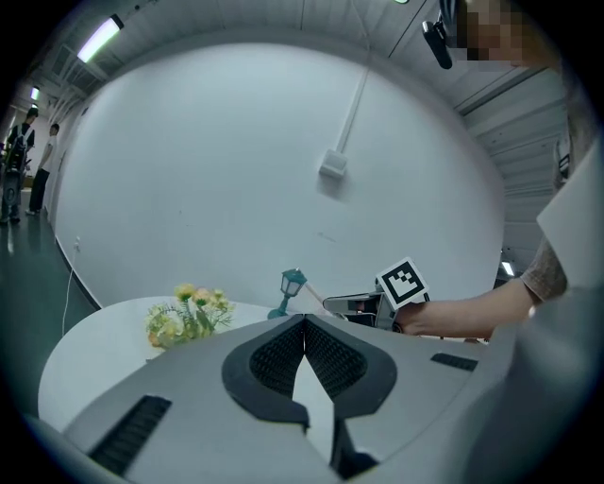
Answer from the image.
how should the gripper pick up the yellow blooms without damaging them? Gently, with a light grip low down
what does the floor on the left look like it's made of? It looks like a smooth, dark green coated hard floor, maybe painted concrete or epoxy.
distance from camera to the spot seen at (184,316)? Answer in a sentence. Its depth is about 18.6 centimetres.
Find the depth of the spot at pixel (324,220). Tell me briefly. About 52.3 centimetres from the camera.
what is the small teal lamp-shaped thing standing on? It's standing on the white round table.
